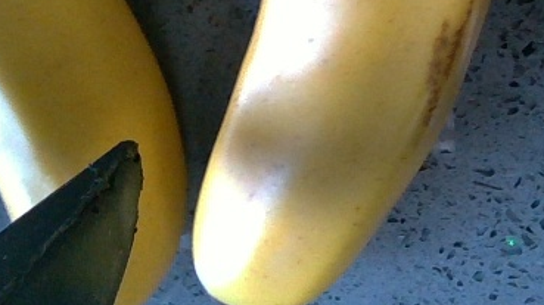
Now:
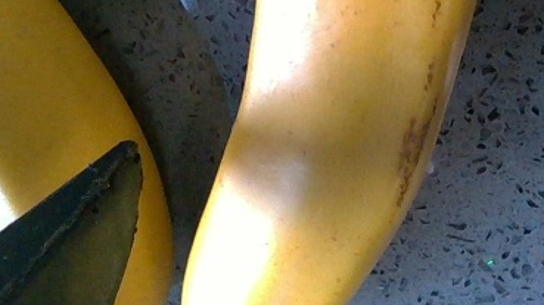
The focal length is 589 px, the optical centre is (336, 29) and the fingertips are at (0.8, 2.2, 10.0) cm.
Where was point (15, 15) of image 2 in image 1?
out of view
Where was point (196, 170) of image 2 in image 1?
[213, 108]
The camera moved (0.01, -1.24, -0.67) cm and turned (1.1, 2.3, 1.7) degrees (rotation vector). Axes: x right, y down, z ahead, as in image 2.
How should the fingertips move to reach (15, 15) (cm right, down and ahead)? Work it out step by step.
Match in image 1: out of view, so can't triangulate
Depth by eye ~ 12.1 cm
Right of the camera = (x - centre x) * depth / focal length = (15 - 336) * 12.1 / 589 = -6.6 cm
Down from the camera = (y - centre y) * depth / focal length = (15 - 29) * 12.1 / 589 = -0.3 cm
Offset = (right, down, depth) - fingertips = (-6.6, -0.3, 12.1) - (0.8, 2.2, 10.0) = (-7.4, -2.5, 2.1) cm
Between the fingers? no
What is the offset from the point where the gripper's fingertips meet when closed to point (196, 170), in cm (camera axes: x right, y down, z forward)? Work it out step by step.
Match in image 1: (213, 108)
Lens distortion: small
Corrected for the turn = (213, 108) rotated by (-1.1, -2.3, -1.7) degrees = (190, 124)
Disparity in y = 124 - 170 = -46 px
Pixels from centre = 124 - 29 = 95 px
Depth = (focal length * move down - pixels from centre * move ahead) / disparity = (589 * (-1.24) - 95 * (-0.67)) / (-46) = (-730.36 - (-63.65)) / (-46) = -666.71 / (-46) = 14.5 cm
Right of the camera = (x - centre x) * depth / focal length = (196 - 336) * 14.5 / 589 = -3.4 cm
Down from the camera = (y - centre y) * depth / focal length = (170 - 29) * 14.5 / 589 = 3.5 cm
Offset = (right, down, depth) - fingertips = (-3.4, 3.5, 14.5) - (0.8, 2.2, 10.0) = (-4.2, 1.3, 4.5) cm
Between the fingers? no
